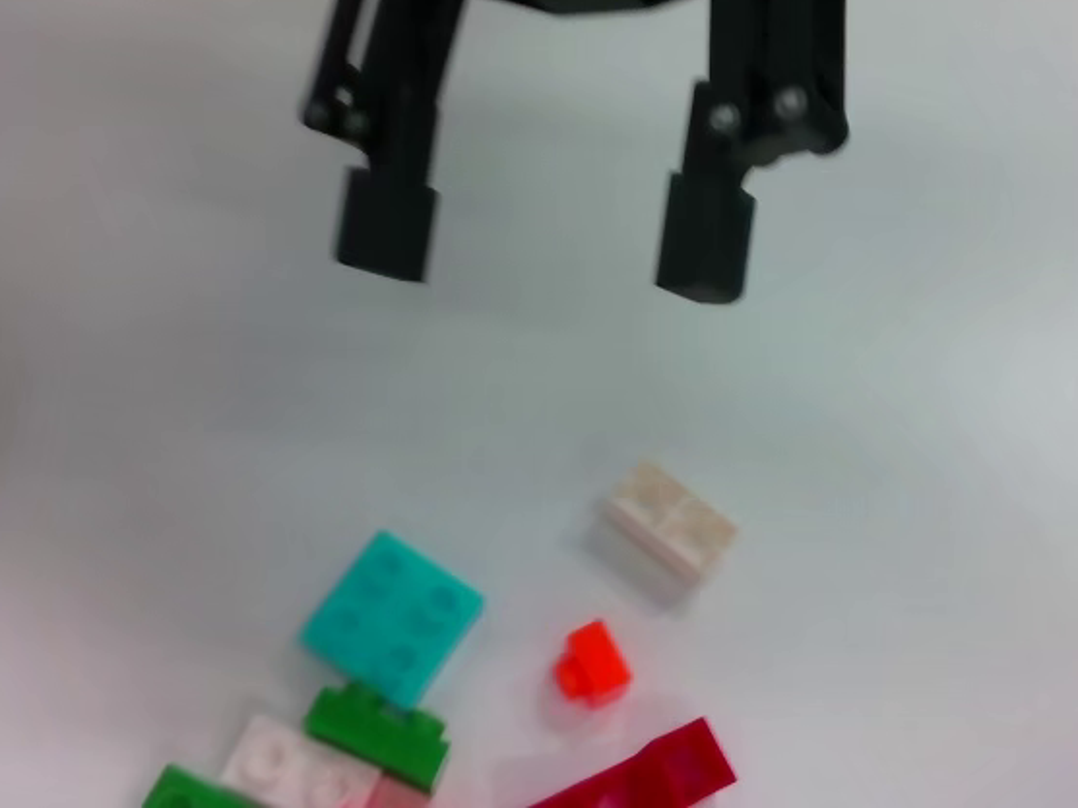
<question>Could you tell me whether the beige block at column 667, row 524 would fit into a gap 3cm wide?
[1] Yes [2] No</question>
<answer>[1]</answer>
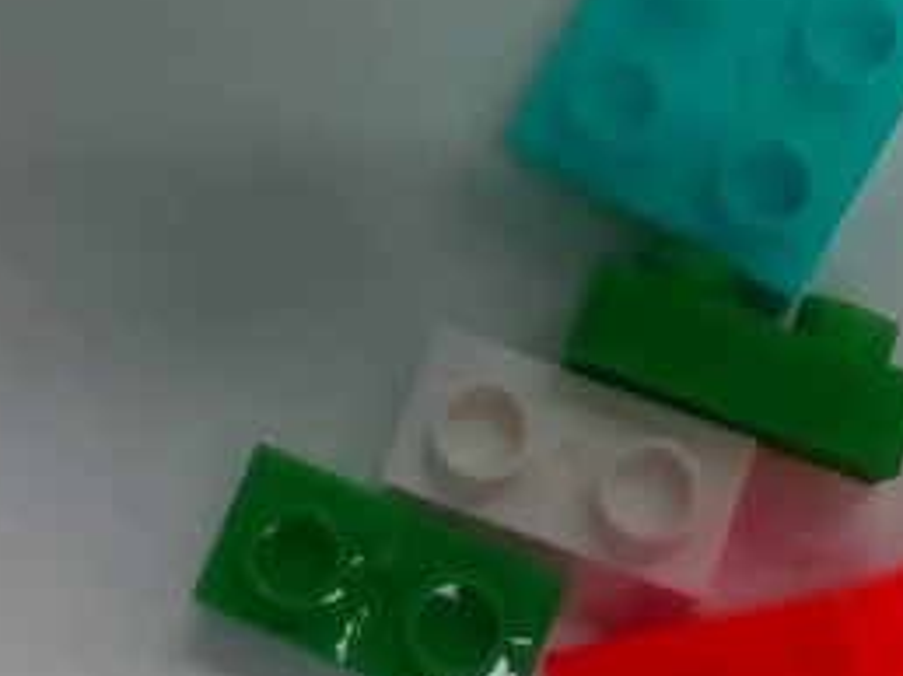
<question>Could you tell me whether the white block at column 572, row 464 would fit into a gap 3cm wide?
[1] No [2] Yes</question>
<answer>[2]</answer>
